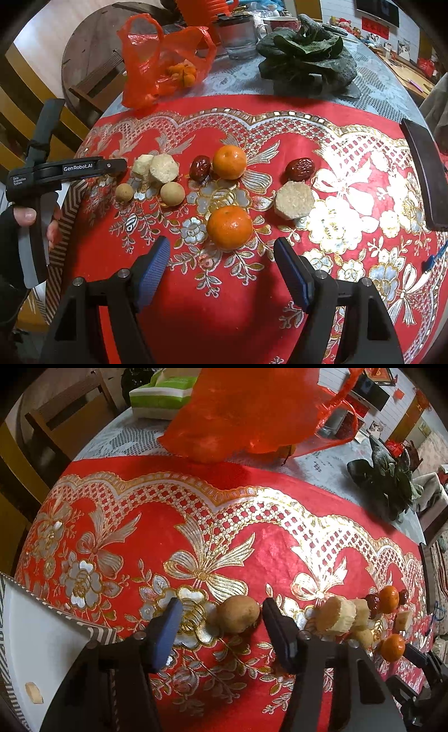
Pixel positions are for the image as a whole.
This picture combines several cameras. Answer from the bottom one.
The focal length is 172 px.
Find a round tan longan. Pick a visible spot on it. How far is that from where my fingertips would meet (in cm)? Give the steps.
Where the fingertips would meet: pixel (221, 601), depth ≈ 13.1 cm
Round tan longan: pixel (241, 613), depth ≈ 10.3 cm
Forward = object depth - fingertip depth = 10.3 - 13.1 = -2.8 cm
Right of the fingertips ≈ 1.2 cm
Down from the fingertips ≈ 0.1 cm
Distance = sqrt(forward^2 + right^2 + down^2) = sqrt((-2.8)^2 + 1.2^2 + 0.1^2) = 3.0 cm
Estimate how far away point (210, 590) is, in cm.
13.0
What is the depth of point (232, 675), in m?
0.109
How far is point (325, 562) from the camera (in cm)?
14.8
